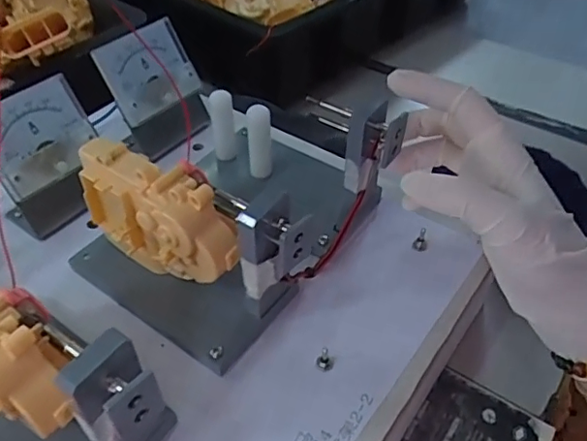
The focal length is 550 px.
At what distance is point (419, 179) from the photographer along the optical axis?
27.4cm

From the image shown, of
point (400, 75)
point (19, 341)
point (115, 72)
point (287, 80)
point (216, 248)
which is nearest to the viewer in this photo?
point (19, 341)

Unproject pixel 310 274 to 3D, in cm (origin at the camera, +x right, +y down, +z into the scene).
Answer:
(1.0, 3.3, 33.3)

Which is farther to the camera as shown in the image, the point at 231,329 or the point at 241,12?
the point at 241,12

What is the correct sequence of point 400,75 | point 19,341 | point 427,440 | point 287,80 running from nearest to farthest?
point 19,341 < point 400,75 < point 427,440 < point 287,80

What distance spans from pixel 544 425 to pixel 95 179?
30.0 cm

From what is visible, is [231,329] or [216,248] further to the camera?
[231,329]

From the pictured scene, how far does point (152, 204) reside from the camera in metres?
0.270

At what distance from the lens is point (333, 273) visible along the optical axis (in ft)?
1.084

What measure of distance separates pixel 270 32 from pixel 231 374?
0.317m

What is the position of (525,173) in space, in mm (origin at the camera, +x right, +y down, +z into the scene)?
(118, -24, 283)

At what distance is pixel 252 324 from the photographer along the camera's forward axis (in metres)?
0.299

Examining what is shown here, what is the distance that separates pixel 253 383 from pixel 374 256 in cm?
11.1

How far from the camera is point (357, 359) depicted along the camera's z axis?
292mm

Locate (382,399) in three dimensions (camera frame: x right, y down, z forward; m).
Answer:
(0.044, 0.089, 0.277)

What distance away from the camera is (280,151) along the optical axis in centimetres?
39.4

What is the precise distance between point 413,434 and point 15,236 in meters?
0.279

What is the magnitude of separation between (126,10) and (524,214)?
0.425 meters

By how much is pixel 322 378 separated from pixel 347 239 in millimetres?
93

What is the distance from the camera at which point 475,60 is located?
784 mm

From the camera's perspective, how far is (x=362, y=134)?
1.031ft

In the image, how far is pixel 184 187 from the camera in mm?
264

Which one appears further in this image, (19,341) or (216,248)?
(216,248)
